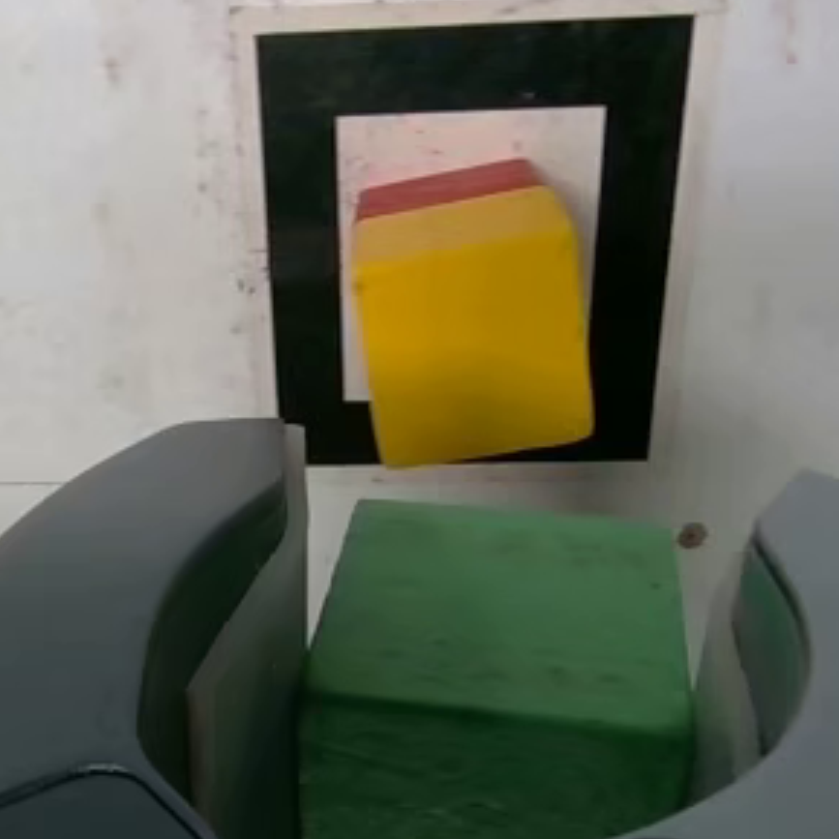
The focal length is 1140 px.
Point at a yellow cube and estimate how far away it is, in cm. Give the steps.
Location: (477, 329)
Endpoints: (360, 331), (583, 294)
Apparent size = sqrt((583 - 360)**2 + (331 - 294)**2) = 226 px
True size ~ 4.4 cm
Depth = focal length * true size / apparent size = 1140 * 4.4 / 226 = 22.2 cm
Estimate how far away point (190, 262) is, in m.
0.283
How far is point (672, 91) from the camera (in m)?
0.254
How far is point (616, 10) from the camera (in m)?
0.247
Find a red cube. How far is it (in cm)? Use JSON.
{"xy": [445, 184], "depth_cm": 25.5}
